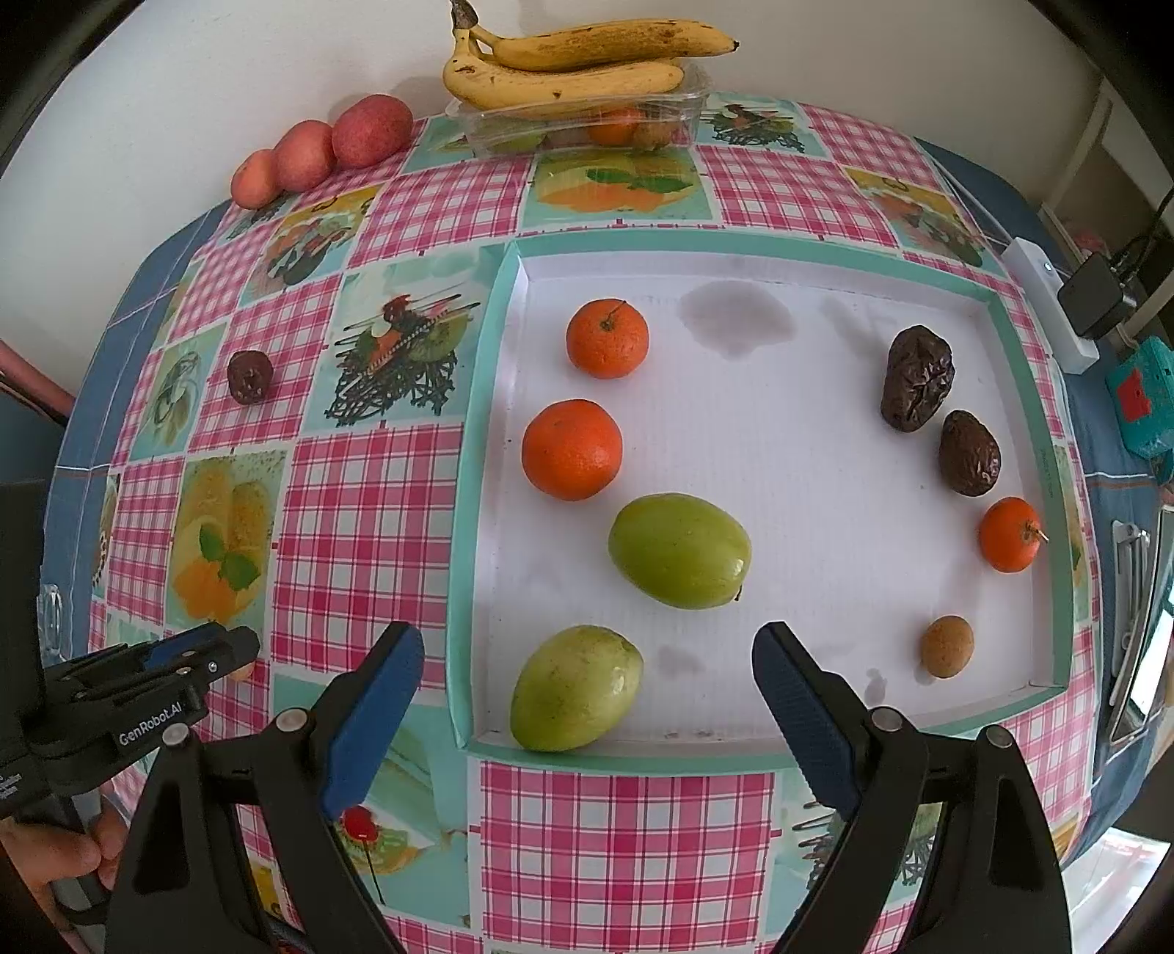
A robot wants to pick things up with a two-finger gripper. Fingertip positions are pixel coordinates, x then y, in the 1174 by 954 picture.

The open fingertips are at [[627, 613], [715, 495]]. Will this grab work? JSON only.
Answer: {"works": true}

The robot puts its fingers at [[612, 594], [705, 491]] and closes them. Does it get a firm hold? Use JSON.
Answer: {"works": true}

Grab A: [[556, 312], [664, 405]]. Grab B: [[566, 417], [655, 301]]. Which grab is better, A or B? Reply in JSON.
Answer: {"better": "A", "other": "blocked"}

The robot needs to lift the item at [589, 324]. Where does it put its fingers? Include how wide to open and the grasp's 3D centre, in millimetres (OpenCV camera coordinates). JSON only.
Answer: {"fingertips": [[547, 359], [671, 346]], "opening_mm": 56, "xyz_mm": [11, -69, 195]}

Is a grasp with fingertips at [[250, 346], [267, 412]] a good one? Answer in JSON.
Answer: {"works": true}

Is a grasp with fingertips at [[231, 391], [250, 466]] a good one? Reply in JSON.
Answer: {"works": false, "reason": "slips"}

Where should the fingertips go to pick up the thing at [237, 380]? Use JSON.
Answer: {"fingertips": [[253, 434], [263, 331]]}

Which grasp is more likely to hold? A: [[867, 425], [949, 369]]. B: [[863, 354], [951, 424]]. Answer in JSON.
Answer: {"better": "A", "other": "blocked"}

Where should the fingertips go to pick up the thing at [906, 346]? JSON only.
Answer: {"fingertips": [[853, 326], [971, 401]]}

